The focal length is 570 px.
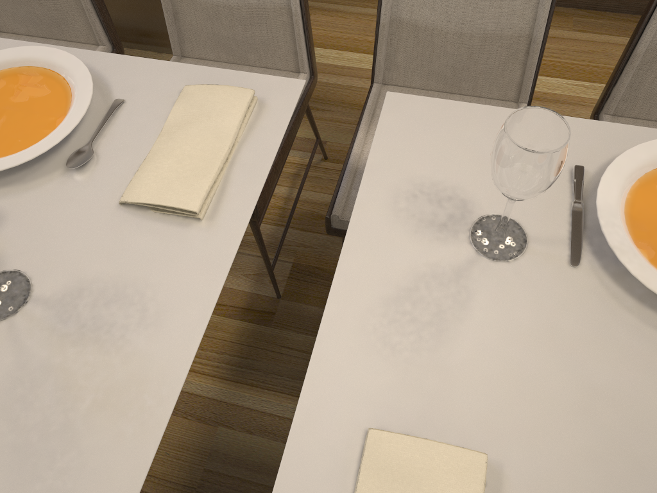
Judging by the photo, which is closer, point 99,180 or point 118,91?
point 99,180

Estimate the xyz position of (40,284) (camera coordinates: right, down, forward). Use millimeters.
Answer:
(-422, 90, 833)

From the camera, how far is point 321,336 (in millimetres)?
764

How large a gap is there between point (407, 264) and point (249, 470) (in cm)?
84

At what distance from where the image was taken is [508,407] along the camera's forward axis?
70cm

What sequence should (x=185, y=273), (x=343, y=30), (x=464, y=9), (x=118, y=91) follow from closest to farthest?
(x=185, y=273), (x=118, y=91), (x=464, y=9), (x=343, y=30)

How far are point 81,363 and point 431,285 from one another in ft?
1.60

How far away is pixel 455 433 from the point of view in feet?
2.25

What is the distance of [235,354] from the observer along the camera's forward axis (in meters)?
1.56

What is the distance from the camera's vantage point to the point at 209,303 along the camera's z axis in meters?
0.80

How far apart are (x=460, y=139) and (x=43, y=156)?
2.33 ft

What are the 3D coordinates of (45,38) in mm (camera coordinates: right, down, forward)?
(-824, -536, 1654)

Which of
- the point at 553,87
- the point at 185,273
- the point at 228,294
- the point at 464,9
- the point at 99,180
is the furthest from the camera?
the point at 553,87

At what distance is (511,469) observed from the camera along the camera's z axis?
2.16 ft

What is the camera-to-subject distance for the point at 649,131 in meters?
0.94

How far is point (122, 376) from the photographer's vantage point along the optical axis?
0.75 metres

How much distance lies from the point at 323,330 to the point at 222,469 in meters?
0.81

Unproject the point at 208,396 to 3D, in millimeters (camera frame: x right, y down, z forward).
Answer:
(-315, 457, 1497)

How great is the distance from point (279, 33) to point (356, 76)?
77cm

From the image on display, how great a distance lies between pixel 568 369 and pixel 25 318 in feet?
2.42

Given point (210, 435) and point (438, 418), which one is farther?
point (210, 435)

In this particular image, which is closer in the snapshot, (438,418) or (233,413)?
(438,418)

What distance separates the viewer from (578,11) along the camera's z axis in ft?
7.58
